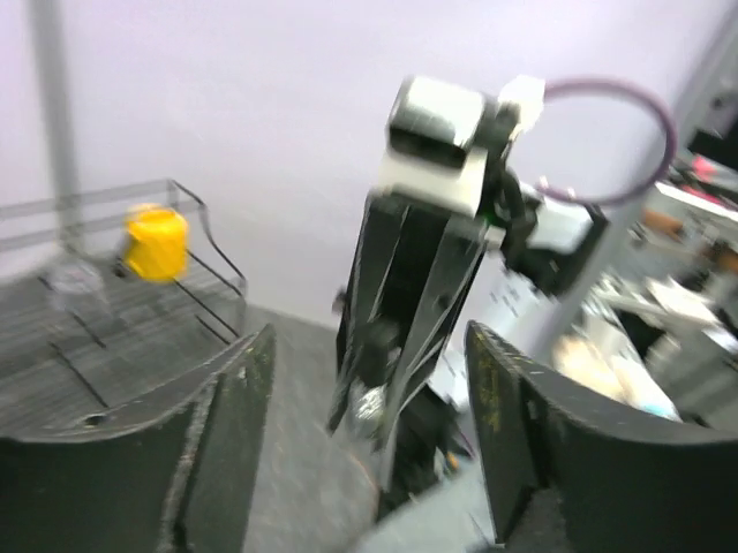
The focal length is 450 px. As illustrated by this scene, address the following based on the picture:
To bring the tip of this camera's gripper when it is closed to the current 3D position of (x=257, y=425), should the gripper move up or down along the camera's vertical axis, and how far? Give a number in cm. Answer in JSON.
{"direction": "down", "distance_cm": 2.2}

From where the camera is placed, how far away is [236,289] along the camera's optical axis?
91.0cm

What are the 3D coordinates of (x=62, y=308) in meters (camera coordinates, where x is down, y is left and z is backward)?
(0.037, 0.384, -0.550)

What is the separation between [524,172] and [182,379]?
760 millimetres

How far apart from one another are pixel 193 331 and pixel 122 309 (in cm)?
12.3

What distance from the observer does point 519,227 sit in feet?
1.16

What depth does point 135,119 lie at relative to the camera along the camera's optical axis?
0.81 meters

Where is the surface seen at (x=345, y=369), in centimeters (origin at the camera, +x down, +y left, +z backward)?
(4.7, 1.6, -23.4)

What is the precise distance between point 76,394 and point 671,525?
2.515 feet

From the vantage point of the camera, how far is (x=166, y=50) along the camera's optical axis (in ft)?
2.44

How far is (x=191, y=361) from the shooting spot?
0.75 metres

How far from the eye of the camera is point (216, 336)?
812mm

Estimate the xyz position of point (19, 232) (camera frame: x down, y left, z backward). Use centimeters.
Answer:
(-8.5, 65.3, -81.9)

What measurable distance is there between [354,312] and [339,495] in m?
0.48

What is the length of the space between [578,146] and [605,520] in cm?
77.9

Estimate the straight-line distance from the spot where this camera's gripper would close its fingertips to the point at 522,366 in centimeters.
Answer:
5.6

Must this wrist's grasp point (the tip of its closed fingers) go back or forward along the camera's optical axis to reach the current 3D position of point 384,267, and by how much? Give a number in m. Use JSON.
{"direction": "forward", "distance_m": 0.093}

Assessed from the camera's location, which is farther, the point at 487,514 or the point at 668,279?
the point at 668,279

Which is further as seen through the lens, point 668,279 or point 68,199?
point 668,279

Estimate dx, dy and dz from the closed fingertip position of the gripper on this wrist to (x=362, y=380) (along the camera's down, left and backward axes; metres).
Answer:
(0.030, 0.004, -0.066)

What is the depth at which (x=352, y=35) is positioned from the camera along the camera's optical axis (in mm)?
698

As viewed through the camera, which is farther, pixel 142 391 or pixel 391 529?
pixel 142 391

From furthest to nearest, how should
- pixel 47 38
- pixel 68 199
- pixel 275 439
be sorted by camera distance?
pixel 68 199
pixel 47 38
pixel 275 439

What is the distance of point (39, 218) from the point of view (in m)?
0.86

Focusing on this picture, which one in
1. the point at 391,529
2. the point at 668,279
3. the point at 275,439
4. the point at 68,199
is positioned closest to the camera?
the point at 391,529

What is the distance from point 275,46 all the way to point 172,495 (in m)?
0.78

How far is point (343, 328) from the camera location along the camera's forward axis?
28.3 centimetres
